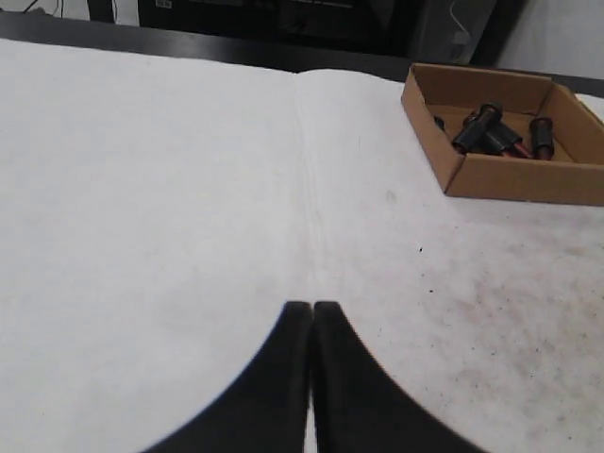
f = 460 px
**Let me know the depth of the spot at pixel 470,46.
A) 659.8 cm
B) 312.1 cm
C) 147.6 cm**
C)

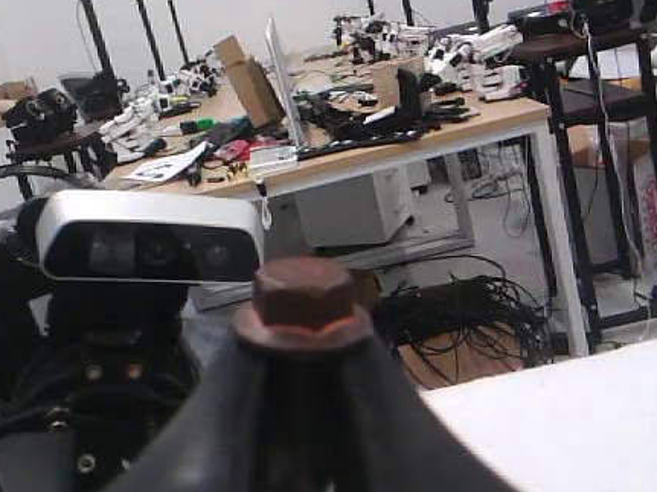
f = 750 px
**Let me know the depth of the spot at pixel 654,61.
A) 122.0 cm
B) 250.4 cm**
B)

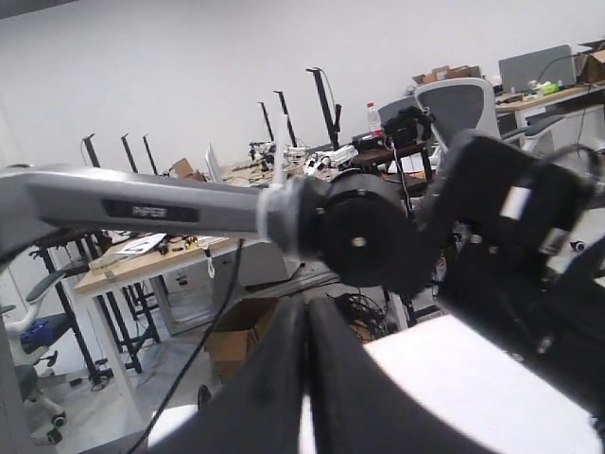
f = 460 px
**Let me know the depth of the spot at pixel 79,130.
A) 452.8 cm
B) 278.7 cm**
A)

